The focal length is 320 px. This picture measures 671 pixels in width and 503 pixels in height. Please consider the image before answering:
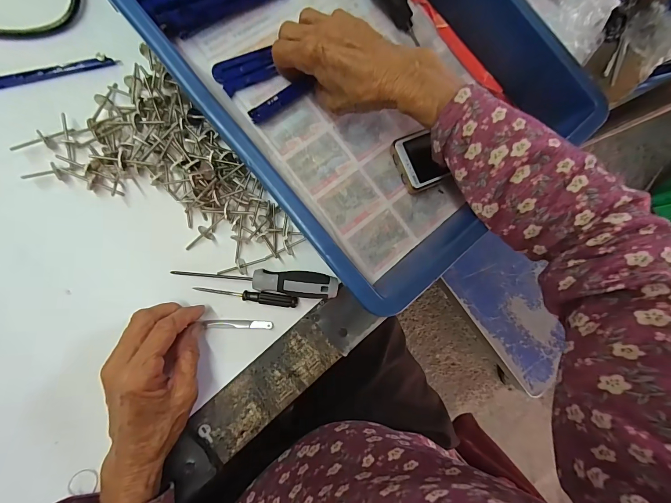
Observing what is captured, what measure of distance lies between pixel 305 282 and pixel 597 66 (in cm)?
45.5

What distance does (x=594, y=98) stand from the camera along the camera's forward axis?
287 millimetres

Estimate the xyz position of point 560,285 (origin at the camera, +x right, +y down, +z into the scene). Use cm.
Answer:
(16.1, 2.4, 23.1)

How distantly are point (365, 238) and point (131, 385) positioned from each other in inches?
8.60

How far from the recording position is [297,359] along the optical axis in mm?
305

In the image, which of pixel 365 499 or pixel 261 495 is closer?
pixel 365 499

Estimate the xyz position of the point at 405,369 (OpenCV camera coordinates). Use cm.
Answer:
(8.8, 14.9, 40.6)

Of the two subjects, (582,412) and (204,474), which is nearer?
(582,412)

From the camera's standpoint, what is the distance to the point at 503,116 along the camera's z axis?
0.232m

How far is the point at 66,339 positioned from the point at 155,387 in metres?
0.201

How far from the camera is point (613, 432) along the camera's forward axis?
16.2 cm

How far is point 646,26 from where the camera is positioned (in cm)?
39.8

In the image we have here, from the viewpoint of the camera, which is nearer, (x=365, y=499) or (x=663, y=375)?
(x=663, y=375)

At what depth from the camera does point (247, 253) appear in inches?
12.01

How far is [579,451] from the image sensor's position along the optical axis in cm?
18.0

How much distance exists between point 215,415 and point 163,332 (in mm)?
102

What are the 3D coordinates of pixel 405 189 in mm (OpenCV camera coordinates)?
(70, -63, 326)

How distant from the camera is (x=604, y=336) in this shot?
18.4 centimetres

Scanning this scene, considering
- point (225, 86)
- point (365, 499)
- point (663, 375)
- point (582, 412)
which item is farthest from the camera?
point (225, 86)

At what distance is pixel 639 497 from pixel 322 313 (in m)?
0.228

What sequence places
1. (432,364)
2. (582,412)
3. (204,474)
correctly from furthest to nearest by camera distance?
(432,364)
(204,474)
(582,412)

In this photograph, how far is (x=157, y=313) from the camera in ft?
0.831

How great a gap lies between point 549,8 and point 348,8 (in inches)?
8.49
